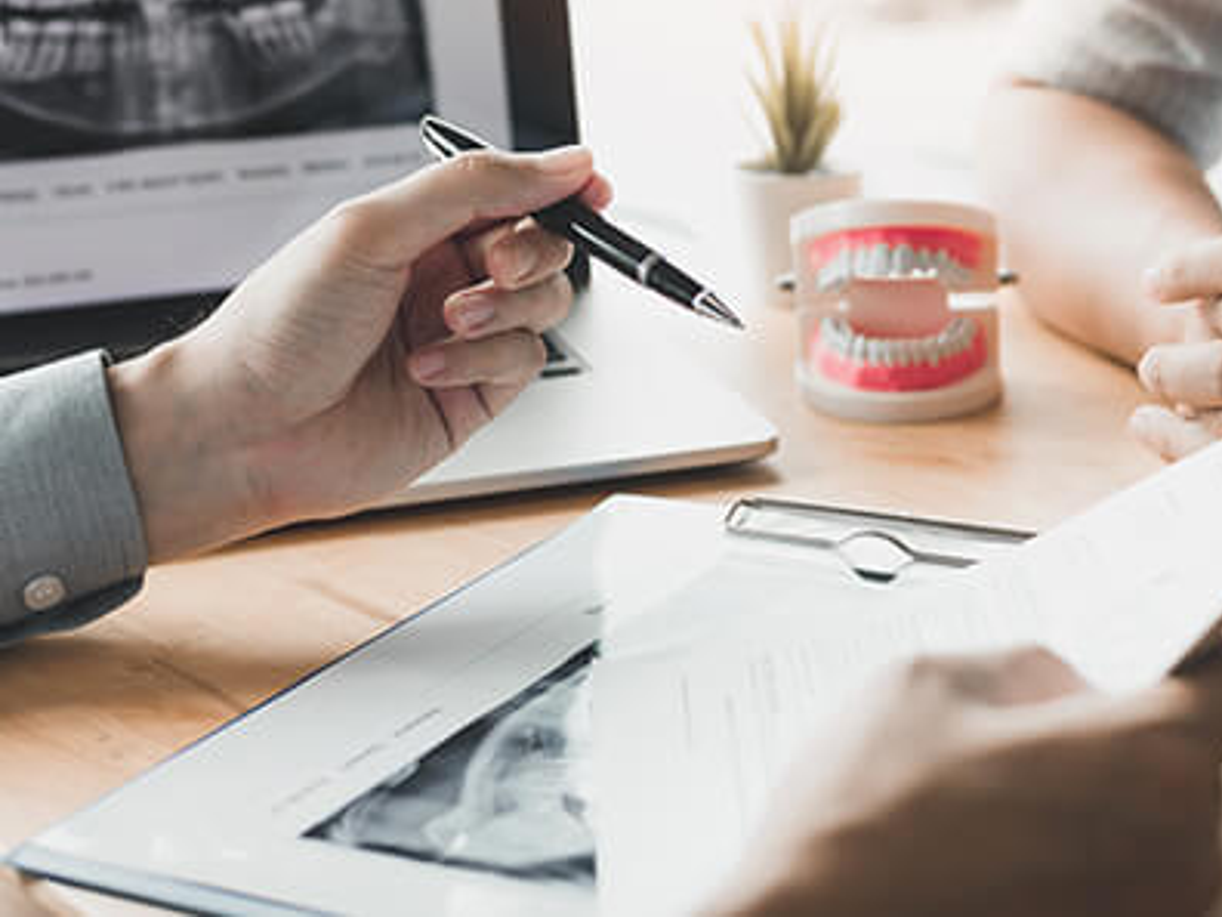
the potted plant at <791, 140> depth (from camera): 121.6 cm
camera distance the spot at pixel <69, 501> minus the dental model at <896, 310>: -17.1 cm
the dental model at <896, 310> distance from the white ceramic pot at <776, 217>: 16.9 cm
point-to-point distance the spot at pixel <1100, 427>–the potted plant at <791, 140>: 26.5 cm
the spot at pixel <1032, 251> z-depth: 116.6 cm
